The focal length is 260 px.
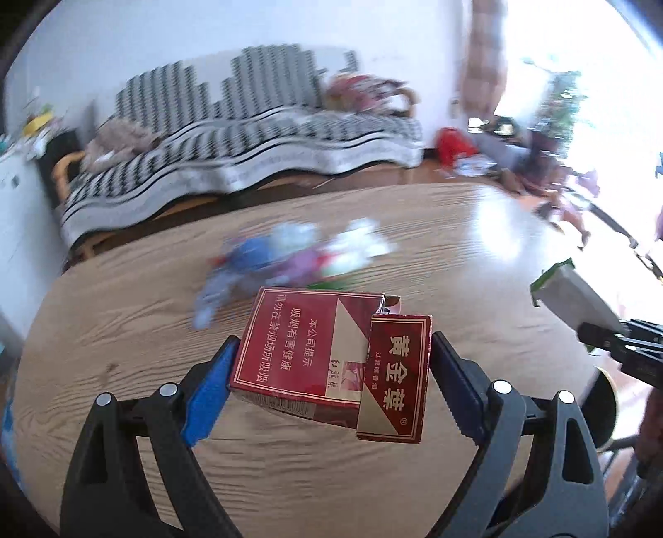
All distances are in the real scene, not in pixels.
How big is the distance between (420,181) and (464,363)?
179.1 centimetres

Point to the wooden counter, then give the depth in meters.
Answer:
(455,231), 0.409 meters

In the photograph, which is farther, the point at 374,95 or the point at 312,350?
the point at 374,95

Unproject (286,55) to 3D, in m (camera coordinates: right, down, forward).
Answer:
(-0.256, -1.183, 1.025)

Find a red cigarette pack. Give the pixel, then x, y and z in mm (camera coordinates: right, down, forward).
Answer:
(327, 364), at (-2, 39, 99)

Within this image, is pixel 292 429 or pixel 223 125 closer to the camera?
pixel 292 429

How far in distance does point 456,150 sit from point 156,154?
2.21 metres

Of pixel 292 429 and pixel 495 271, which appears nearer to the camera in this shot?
pixel 292 429

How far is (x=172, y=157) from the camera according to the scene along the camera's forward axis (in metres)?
0.71

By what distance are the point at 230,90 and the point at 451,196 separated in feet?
3.96

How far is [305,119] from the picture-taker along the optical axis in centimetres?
92.9

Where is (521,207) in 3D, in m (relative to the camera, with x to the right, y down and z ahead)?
(0.495, -0.159, 0.516)

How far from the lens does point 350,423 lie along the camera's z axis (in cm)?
9.2

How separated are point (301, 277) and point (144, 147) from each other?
3.438 ft

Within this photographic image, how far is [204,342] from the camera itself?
0.25 metres

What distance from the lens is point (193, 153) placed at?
73.4 centimetres

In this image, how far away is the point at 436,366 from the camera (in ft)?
0.32

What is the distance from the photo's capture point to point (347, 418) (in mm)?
91

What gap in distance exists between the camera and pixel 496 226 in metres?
0.43
